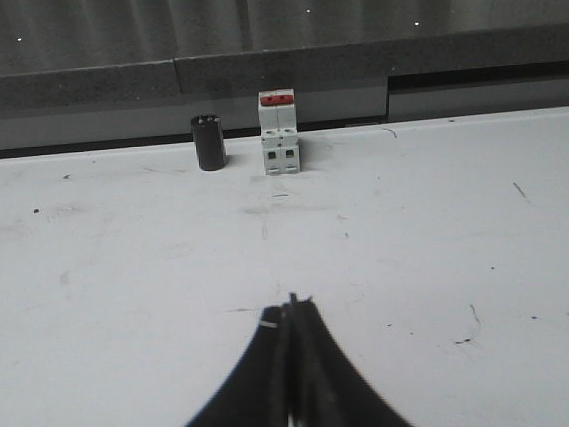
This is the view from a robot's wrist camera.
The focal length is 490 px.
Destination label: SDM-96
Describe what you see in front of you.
A scuffed white surface holds a small black cylinder and a white block with a red part on top near its far edge, with a dark blurry gripper tip in the foreground.
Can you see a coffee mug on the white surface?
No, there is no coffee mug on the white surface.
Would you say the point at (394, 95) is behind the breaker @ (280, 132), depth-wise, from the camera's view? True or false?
True
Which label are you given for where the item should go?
SDM-96
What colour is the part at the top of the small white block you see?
It is red.
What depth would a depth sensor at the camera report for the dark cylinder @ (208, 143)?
That's 49.0 cm.
